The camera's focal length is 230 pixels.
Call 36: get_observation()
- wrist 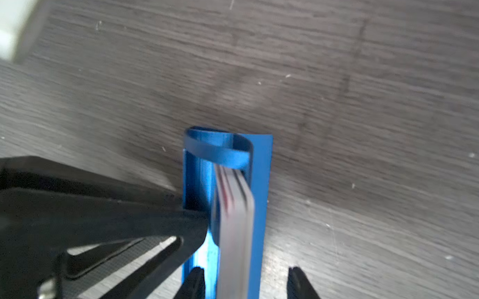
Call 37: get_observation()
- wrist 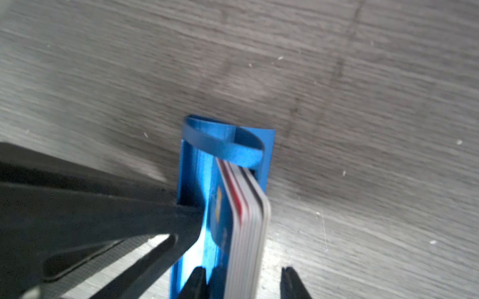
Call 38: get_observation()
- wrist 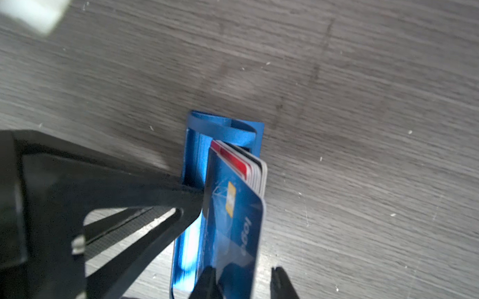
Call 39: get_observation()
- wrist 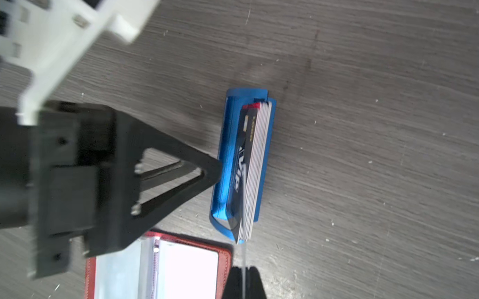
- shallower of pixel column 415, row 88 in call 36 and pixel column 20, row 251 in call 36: pixel column 20, row 251 in call 36
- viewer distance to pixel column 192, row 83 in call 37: 118 millimetres
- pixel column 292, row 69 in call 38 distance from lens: 129 millimetres
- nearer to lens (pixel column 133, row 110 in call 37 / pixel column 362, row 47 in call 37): pixel column 362, row 47 in call 37
